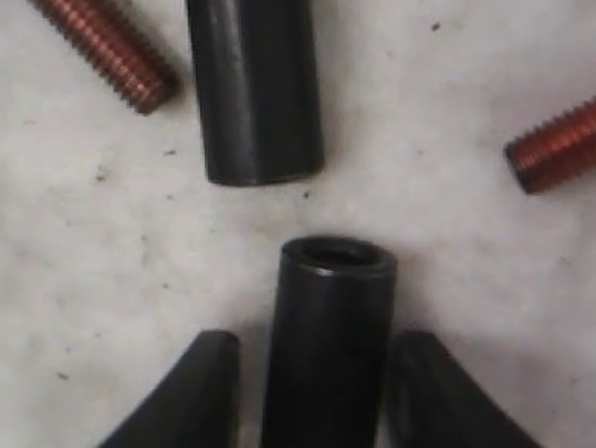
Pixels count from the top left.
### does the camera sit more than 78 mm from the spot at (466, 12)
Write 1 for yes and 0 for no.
1

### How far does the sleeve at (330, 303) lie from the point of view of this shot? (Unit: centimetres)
10.7 cm

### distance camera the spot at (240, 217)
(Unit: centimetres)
12.2 cm

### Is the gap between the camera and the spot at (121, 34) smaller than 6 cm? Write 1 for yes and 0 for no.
0

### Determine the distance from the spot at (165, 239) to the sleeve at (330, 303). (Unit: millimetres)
33 mm

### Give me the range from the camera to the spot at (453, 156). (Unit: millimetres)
113 mm

